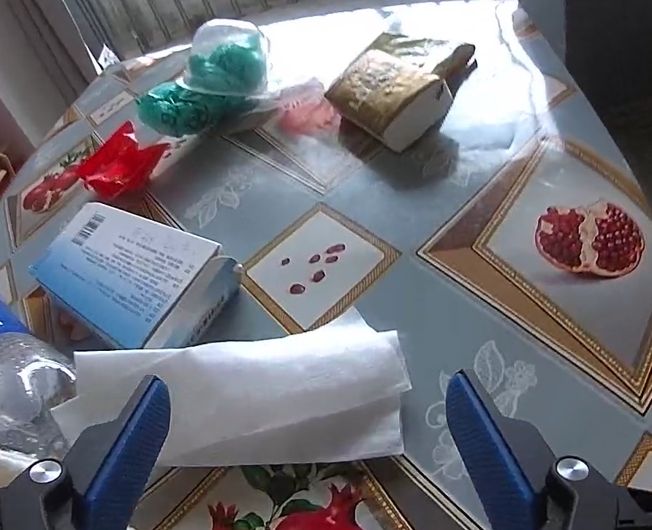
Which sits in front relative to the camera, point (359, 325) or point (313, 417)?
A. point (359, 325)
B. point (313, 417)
B.
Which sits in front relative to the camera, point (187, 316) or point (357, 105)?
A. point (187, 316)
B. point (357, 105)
A.
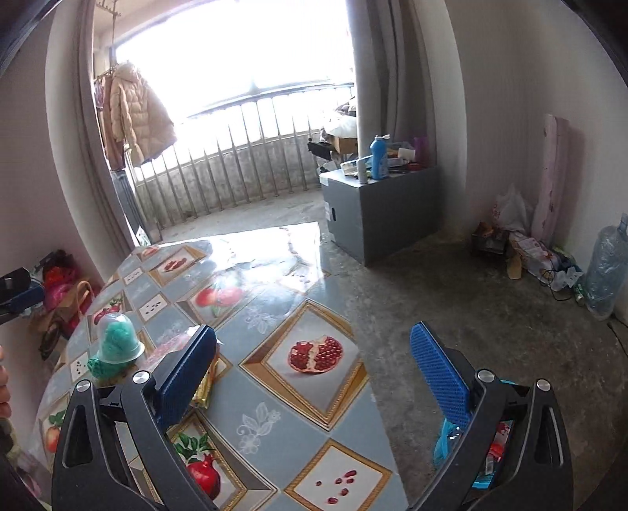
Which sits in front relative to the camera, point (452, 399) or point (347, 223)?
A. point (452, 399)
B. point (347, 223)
A.
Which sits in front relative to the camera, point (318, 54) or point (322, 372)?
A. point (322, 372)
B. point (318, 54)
A.
